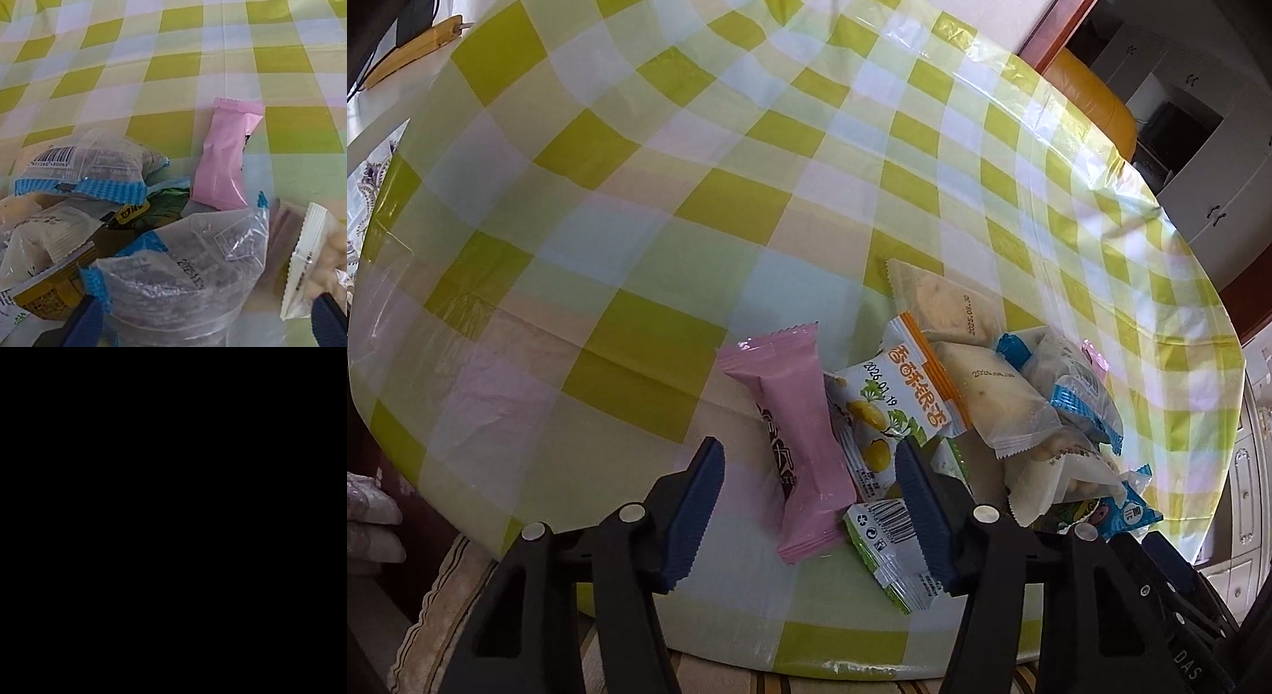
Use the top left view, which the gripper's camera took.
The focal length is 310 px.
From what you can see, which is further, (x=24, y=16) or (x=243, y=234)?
(x=24, y=16)

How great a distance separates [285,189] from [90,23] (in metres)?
0.39

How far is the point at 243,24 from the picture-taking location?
13.91 inches

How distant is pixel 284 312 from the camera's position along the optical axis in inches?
5.10

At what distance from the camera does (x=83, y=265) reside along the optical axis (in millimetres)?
134

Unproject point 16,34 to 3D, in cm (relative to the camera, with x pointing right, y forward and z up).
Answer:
(-27.0, 44.9, 24.3)

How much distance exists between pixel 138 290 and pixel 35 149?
18.7 centimetres

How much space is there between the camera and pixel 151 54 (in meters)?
0.35

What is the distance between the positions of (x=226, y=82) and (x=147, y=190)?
0.17 metres

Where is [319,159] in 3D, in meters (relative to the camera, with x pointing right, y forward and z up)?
(0.102, 0.205, 0.013)

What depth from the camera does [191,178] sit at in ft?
0.70

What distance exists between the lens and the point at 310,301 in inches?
5.17

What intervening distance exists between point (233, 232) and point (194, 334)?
49mm

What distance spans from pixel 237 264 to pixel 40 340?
0.08 meters

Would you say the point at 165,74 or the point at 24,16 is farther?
the point at 24,16

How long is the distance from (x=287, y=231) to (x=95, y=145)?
119mm

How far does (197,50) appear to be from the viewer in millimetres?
336

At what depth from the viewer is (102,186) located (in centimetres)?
15.2

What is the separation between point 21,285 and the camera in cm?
13.0

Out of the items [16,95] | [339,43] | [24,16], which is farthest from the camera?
[24,16]

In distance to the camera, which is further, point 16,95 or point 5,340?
point 16,95

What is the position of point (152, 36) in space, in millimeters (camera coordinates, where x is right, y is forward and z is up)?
(-31, 376, 177)

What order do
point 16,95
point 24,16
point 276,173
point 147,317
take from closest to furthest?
point 147,317, point 276,173, point 16,95, point 24,16
